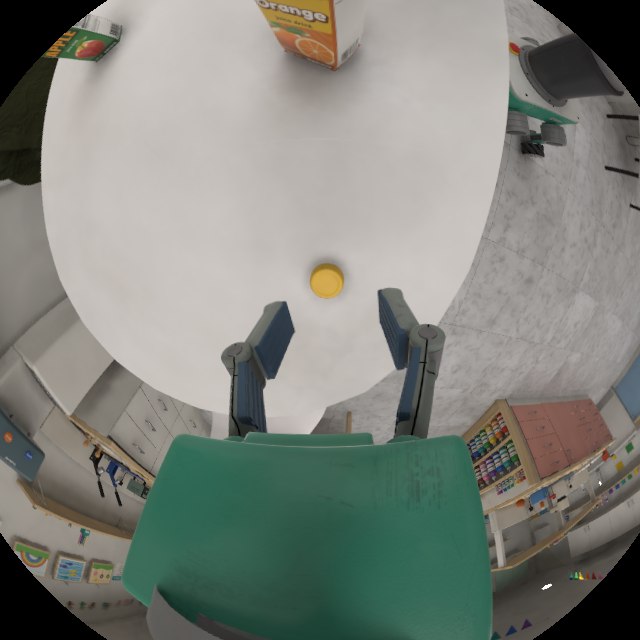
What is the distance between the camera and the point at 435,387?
1287 mm

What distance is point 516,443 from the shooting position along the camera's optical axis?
3.285 feet

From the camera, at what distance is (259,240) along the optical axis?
17.0 cm

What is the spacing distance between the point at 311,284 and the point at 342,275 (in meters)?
0.025

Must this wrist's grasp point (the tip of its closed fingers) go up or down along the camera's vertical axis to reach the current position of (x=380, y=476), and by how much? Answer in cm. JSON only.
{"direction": "down", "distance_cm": 2.7}

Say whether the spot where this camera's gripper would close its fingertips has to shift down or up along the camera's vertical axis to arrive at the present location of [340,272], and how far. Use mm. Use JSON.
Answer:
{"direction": "up", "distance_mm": 37}

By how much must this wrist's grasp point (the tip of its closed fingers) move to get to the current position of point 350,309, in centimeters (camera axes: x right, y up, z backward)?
(1.9, 1.0, -7.1)

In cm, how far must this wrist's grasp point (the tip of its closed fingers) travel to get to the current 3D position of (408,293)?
9.1

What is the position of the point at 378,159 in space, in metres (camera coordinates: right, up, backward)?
(0.040, 0.110, -0.129)

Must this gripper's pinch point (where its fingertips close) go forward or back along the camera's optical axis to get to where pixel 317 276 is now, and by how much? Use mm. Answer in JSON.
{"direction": "forward", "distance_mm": 45}

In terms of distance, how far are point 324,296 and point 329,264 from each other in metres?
0.025

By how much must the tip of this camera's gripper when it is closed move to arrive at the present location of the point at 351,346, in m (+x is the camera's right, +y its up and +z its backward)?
(0.023, -0.025, -0.093)

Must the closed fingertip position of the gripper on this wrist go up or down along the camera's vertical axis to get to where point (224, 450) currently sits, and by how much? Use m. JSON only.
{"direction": "down", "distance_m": 0.029}

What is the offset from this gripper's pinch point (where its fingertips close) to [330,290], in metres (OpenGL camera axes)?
(0.001, 0.023, -0.051)

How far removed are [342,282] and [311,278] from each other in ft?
0.078

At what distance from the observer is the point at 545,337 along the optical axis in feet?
3.304

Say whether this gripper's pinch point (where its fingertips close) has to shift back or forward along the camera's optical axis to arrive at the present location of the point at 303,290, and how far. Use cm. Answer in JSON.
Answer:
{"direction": "forward", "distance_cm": 6.5}

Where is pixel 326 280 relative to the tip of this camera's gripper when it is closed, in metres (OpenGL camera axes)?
(-0.002, 0.030, -0.046)

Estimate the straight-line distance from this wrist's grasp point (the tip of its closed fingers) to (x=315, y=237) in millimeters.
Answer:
74

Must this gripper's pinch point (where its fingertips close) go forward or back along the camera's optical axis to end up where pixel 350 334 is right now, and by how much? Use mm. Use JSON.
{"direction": "forward", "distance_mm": 85}
